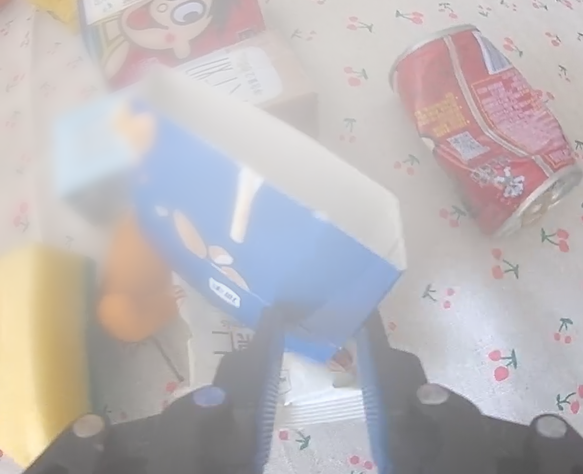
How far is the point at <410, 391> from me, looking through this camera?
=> 0.08 m.
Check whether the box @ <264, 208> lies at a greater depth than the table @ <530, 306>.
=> No.
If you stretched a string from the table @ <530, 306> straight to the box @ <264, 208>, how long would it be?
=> 0.12 m.
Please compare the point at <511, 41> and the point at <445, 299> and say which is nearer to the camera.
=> The point at <445, 299>.
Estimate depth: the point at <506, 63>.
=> 0.14 m.
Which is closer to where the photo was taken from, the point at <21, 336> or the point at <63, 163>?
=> The point at <21, 336>.
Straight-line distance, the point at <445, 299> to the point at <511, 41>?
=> 0.17 m.
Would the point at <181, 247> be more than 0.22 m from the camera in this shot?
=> No.
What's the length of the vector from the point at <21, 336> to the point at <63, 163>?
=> 0.07 m.
